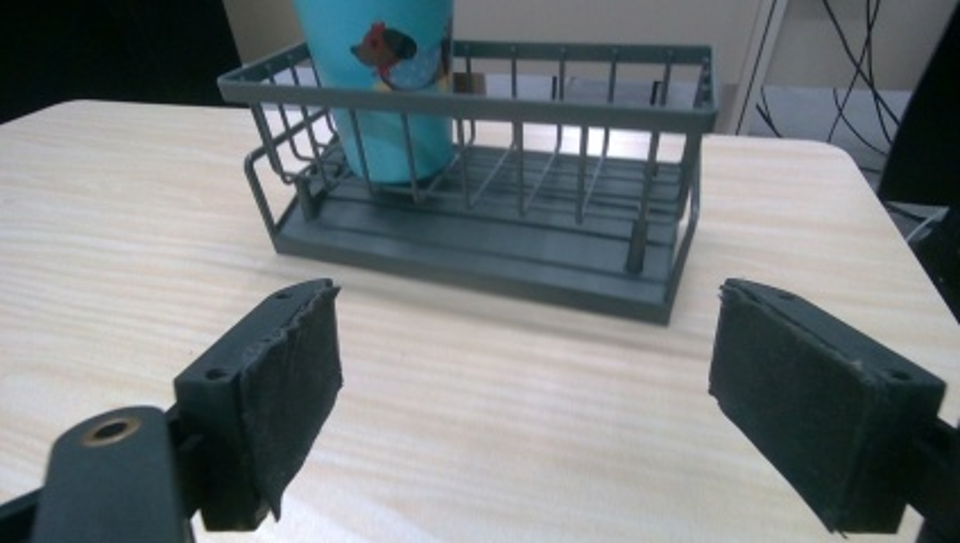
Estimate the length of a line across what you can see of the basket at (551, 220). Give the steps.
Real size ~ 13.8 cm
Edges: (463, 284), (468, 42)
Size in the image = sqrt((468 - 463)**2 + (284 - 42)**2) = 242 px
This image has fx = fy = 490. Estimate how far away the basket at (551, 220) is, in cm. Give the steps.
Distance = focal length * real size / size in the image = 490 * 13.8 / 242 = 27.9 cm
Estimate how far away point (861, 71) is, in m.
1.231
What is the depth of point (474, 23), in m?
1.474
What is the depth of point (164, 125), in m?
0.491
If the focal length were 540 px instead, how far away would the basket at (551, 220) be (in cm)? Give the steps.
Distance = focal length * real size / size in the image = 540 * 13.8 / 242 = 30.8 cm
